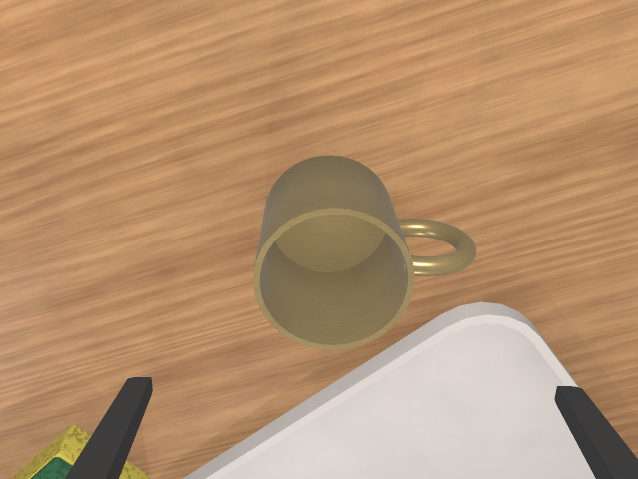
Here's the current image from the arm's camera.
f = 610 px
how far away is the mug at (342, 255) from the camera in this shot
A rough figure will do. Tell me briefly.

Depth: 37 cm.

Check the photo: how much farther is point (196, 427) than point (483, 44)? A rough figure will do. Answer in a sentence.

It's 10 cm farther away.

What's the depth to point (272, 299)? A rough figure will do. Answer in a sentence.

It's roughly 31 cm from the lens.

If I'm looking through this camera, how far away is point (212, 409)? A rough figure will do. Tell me briefly.

Estimated at 42 cm.

